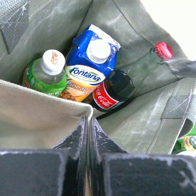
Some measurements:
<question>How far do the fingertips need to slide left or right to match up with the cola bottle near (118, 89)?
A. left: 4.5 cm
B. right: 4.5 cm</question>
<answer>B</answer>
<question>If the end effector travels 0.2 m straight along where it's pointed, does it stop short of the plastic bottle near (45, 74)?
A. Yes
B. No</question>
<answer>B</answer>
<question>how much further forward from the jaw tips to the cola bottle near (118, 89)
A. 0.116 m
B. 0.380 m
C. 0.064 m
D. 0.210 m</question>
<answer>A</answer>
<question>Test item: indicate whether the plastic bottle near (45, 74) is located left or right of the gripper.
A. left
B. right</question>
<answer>A</answer>
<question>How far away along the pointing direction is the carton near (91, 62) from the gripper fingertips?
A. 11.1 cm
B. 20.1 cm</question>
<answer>A</answer>
